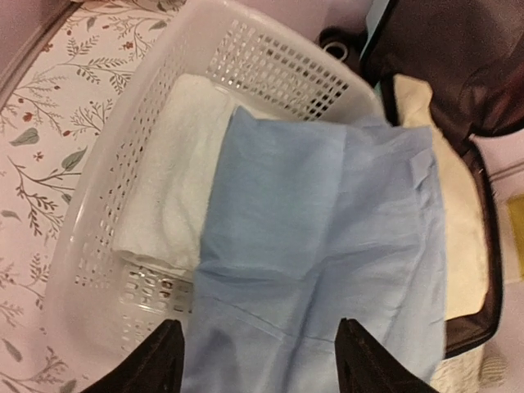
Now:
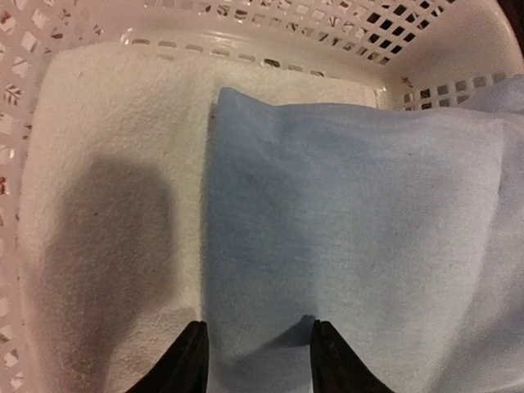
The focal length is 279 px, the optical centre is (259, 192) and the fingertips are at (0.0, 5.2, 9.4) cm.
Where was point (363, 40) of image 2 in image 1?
[307, 112]
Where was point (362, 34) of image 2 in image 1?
[306, 108]
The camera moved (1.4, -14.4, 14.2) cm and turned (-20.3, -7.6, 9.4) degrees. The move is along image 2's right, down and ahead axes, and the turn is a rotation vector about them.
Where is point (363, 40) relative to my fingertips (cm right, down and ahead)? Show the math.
Match in image 1: (307, 112)
Lens distortion: too large to triangulate
Depth ≈ 15.6 cm
Right of the camera ≈ 6.8 cm
Down from the camera ≈ -10.0 cm
From the fingertips = (right, down, depth) − fingertips = (6.8, -10.0, 15.6) − (0.0, 5.2, 9.4) = (6.8, -15.2, 6.2) cm
Is that point where the fingertips would close? no
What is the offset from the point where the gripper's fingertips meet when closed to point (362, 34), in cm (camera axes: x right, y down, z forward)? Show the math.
Match in image 1: (306, 108)
Lens distortion: too large to triangulate
Depth ≈ 15.1 cm
Right of the camera ≈ 6.6 cm
Down from the camera ≈ -10.1 cm
From the fingertips = (right, down, depth) − fingertips = (6.6, -10.1, 15.1) − (0.0, 5.2, 9.4) = (6.6, -15.3, 5.7) cm
Is that point where the fingertips would close? no
